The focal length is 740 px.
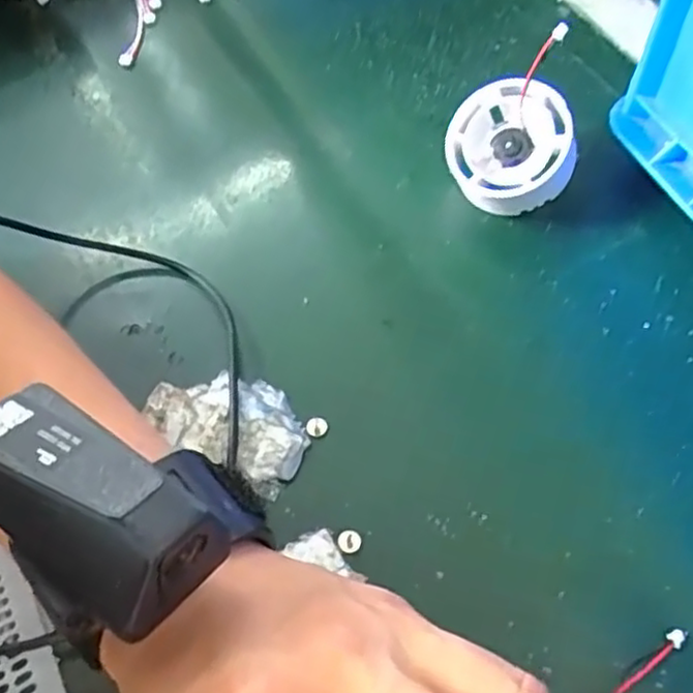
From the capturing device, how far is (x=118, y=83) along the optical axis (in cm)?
41.1

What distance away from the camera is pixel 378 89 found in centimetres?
40.1

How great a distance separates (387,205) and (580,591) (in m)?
0.195

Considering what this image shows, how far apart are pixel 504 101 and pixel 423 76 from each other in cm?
8.5

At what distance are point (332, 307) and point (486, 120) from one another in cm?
11.1

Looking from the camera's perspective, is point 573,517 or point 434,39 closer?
point 573,517

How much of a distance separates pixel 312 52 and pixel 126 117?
113 mm

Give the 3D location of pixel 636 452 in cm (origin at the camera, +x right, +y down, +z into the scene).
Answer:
(11.2, 4.1, 28.6)

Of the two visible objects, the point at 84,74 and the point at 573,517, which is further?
the point at 84,74

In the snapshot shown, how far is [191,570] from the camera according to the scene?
0.535ft

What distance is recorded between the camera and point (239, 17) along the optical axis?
43.9 cm

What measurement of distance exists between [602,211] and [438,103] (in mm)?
101

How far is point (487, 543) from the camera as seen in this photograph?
0.266 meters

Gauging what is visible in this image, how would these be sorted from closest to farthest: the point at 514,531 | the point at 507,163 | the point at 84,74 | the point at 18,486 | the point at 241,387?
the point at 18,486, the point at 514,531, the point at 241,387, the point at 507,163, the point at 84,74

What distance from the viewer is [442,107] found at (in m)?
0.376

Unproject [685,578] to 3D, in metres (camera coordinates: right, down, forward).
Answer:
(0.117, 0.080, 0.255)

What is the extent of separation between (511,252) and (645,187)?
0.070 m

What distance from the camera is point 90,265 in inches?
13.11

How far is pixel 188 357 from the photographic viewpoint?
0.313m

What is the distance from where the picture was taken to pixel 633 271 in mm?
328

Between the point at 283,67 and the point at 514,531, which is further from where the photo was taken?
the point at 283,67

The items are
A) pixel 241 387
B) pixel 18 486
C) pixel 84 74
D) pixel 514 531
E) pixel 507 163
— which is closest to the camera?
pixel 18 486

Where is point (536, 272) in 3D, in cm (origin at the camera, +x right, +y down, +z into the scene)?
(8.4, -3.3, 32.9)
